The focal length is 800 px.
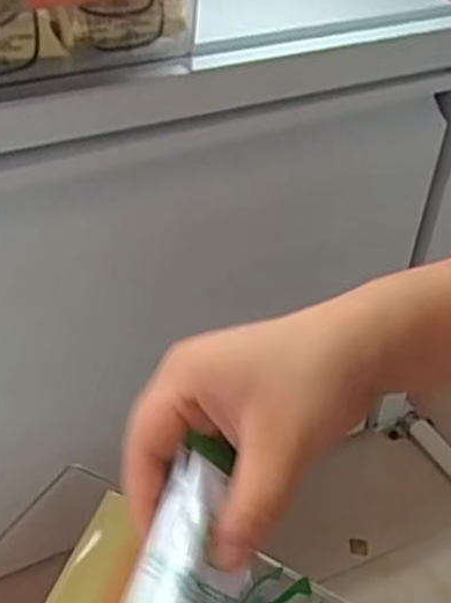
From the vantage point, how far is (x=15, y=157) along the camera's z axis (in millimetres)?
449

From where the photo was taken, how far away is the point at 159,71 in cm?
47.6

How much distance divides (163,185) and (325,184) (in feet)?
0.426

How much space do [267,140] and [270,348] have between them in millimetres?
266

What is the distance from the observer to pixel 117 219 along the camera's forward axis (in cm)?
49.7

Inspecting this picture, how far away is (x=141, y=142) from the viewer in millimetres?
487

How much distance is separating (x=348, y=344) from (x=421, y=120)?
335mm

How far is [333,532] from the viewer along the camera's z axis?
0.692m

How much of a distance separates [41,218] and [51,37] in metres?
0.098

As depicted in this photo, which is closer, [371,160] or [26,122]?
[26,122]

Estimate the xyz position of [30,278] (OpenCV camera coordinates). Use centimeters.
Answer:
(-11.9, -1.4, 49.0)

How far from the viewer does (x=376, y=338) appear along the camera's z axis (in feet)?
1.005

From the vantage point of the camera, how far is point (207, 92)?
49.6 cm

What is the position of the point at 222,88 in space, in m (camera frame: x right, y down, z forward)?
(-0.002, -0.126, 0.500)

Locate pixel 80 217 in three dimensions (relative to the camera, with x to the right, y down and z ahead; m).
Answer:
(-0.086, -0.049, 0.484)

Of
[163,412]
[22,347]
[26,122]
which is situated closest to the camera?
[163,412]

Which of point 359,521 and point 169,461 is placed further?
point 359,521

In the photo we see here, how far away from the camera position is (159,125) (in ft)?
1.608

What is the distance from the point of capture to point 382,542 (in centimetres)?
69.1

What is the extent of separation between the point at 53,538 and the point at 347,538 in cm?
26.1

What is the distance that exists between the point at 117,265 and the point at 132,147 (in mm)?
73

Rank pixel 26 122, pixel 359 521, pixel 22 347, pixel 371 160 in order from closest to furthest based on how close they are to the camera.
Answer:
pixel 26 122 < pixel 22 347 < pixel 371 160 < pixel 359 521

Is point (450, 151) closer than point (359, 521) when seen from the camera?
Yes
